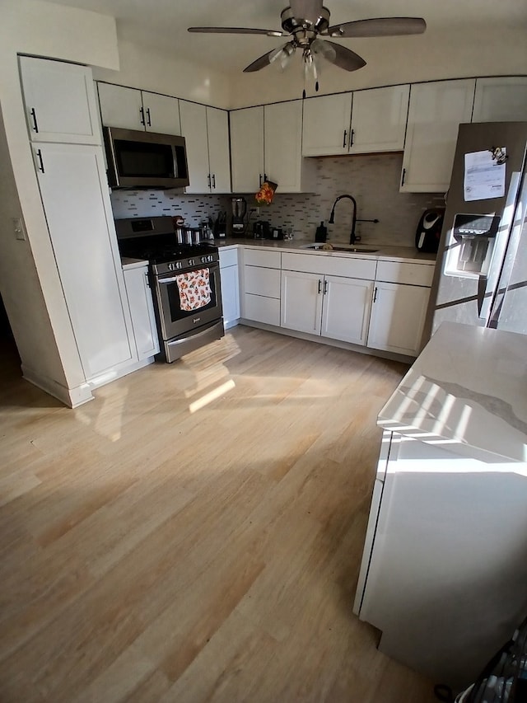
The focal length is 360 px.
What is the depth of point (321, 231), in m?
3.730
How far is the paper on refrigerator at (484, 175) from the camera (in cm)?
227.7
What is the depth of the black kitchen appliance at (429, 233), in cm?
296.5
